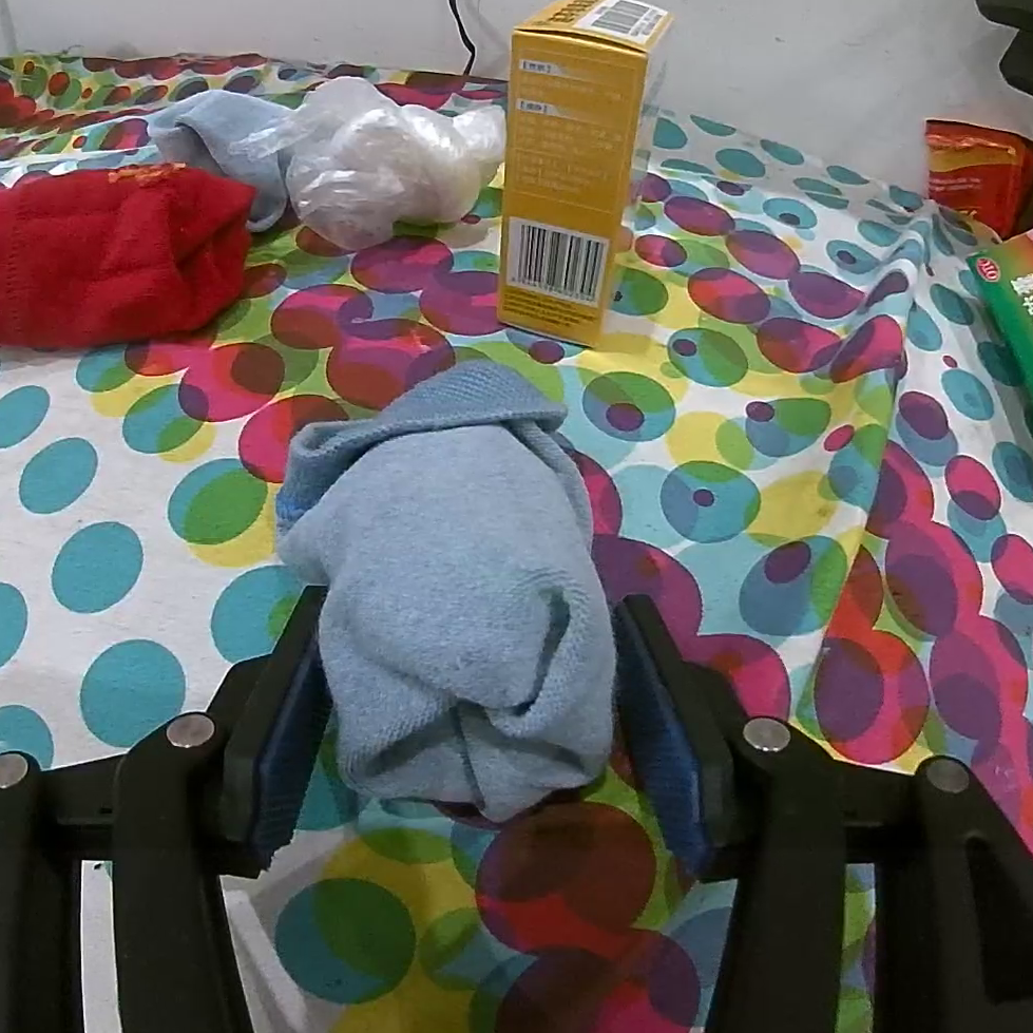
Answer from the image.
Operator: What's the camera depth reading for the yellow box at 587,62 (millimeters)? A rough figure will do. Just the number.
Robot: 118
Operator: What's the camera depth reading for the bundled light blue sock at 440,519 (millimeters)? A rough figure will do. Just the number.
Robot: 97
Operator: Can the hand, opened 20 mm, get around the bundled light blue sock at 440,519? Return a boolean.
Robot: False
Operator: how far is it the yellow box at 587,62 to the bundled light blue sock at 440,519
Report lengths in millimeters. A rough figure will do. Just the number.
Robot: 97
